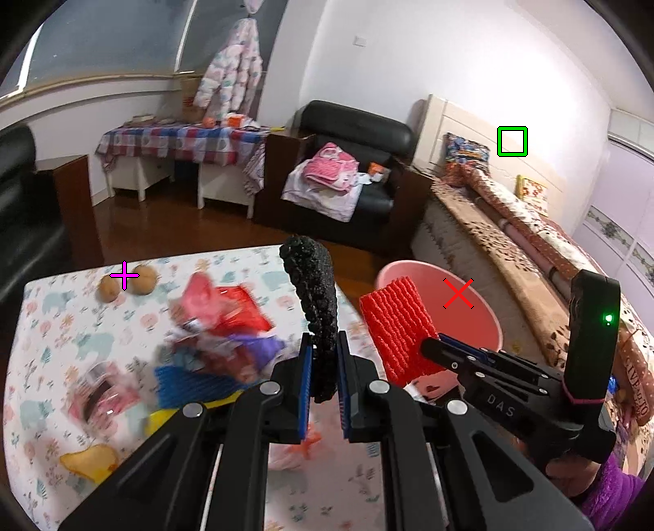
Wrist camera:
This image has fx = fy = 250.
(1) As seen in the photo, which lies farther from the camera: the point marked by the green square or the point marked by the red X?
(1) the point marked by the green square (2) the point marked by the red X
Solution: (1)
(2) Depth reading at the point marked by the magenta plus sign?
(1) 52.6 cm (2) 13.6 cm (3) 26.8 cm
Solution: (3)
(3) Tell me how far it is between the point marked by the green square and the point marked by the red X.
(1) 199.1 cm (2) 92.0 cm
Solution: (1)
